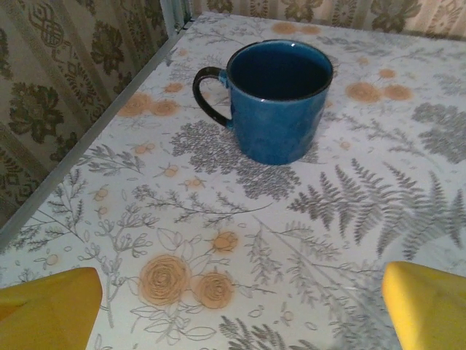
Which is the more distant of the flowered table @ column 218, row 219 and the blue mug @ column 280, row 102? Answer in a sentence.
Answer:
Looking at the flowered table @ column 218, row 219 and the blue mug @ column 280, row 102, the one further back is the flowered table.
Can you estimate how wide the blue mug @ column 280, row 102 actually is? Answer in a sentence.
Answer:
The true width of the blue mug @ column 280, row 102 is 11.5 cm.
